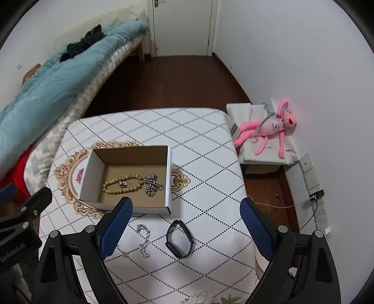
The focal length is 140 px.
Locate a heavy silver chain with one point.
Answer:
(153,183)

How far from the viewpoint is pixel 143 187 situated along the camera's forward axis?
30.6cm

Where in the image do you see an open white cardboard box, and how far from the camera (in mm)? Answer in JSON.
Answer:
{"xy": [167, 178], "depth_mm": 243}

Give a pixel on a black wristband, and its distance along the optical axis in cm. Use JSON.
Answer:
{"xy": [180, 238], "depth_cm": 25.3}

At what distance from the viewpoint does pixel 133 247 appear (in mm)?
238

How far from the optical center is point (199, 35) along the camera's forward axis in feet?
4.971

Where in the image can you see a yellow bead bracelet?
[122, 183]

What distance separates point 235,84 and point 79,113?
1425 mm

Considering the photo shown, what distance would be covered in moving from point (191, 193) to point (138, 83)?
1441 mm

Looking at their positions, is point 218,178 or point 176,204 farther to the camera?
point 218,178

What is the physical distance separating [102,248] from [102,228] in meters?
0.012

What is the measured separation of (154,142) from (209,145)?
0.143m

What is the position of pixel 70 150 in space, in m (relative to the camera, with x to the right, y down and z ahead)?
(-0.370, -0.026, 0.352)

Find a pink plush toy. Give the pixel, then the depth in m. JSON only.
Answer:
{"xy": [271, 129], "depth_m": 0.672}

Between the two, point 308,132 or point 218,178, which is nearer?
point 218,178

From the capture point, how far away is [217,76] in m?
1.466

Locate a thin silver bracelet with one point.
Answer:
(144, 240)

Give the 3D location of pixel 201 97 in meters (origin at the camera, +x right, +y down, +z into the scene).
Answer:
(0.135, -0.546, 1.206)

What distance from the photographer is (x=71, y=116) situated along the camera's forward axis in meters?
0.454

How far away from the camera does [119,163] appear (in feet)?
1.069

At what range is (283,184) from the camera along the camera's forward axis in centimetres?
73.3

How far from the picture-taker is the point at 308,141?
1.707 ft

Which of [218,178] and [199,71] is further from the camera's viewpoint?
[199,71]
